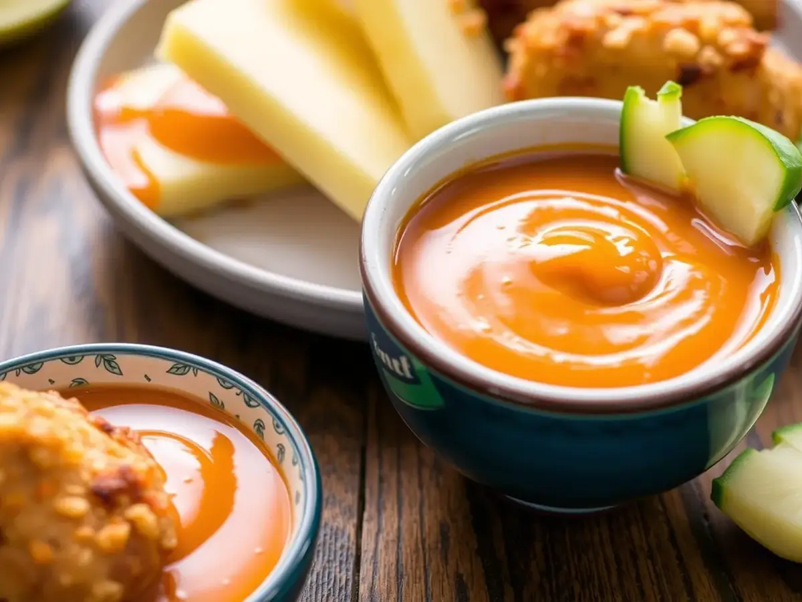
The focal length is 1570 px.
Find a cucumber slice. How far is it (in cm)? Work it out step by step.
Pixel: (651, 136)
Endpoints: (642, 88), (653, 182)
Span in the image = √((653 - 642)² + (182 - 88)²) = 95 px
Real span ≈ 1.9 cm
Depth = focal length × real span / span in the image = 1570 × 1.9 / 95 = 31.4 cm
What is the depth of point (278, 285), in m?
0.346
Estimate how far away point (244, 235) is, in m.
0.389
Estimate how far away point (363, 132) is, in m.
0.386
